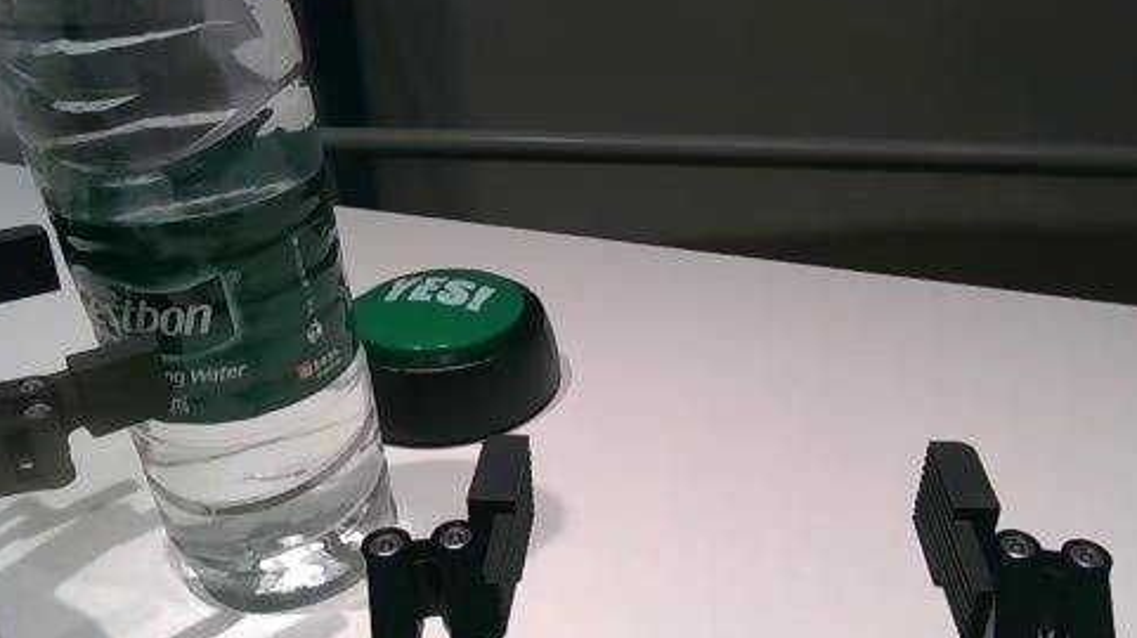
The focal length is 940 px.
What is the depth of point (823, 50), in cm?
83.6
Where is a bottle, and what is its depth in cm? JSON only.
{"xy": [176, 176], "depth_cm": 20.0}
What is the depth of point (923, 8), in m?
0.801
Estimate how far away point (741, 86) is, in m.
0.868
